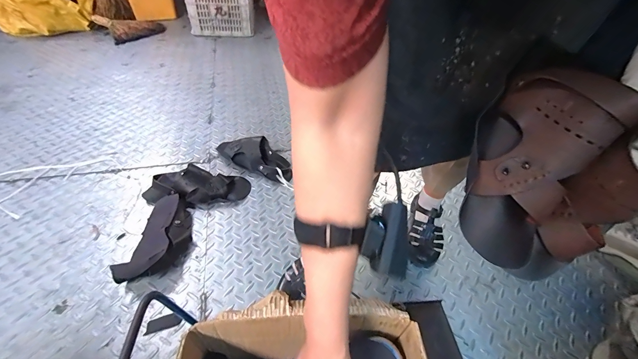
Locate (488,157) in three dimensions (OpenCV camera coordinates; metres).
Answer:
(0.191, -0.025, 0.325)

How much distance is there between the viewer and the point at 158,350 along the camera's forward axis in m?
0.568

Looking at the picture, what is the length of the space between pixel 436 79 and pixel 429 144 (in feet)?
0.367

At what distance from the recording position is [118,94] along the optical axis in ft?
3.814

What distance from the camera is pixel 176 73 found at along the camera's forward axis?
4.218ft

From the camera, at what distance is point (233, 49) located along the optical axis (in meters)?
1.528

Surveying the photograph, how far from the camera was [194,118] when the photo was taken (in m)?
1.087

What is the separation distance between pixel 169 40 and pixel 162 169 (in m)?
1.031

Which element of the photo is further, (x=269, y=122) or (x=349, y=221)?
(x=269, y=122)

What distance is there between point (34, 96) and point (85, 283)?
92.6 centimetres

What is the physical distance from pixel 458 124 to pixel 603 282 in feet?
2.224

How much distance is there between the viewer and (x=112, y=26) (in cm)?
147.2

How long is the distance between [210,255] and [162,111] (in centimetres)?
68.5

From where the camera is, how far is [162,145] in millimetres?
972

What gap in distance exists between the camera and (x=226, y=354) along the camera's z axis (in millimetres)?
454

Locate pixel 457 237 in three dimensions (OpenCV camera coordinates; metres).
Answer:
(0.393, 0.165, 0.818)

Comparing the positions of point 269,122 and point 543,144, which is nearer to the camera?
point 543,144

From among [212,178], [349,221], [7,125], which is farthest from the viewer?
[7,125]

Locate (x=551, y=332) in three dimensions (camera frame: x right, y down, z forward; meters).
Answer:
(0.531, 0.350, 0.658)

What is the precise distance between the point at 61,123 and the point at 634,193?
4.690 ft

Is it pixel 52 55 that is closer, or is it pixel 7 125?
pixel 7 125

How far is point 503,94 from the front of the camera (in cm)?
34.0

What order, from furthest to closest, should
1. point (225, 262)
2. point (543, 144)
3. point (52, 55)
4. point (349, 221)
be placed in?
1. point (52, 55)
2. point (225, 262)
3. point (543, 144)
4. point (349, 221)
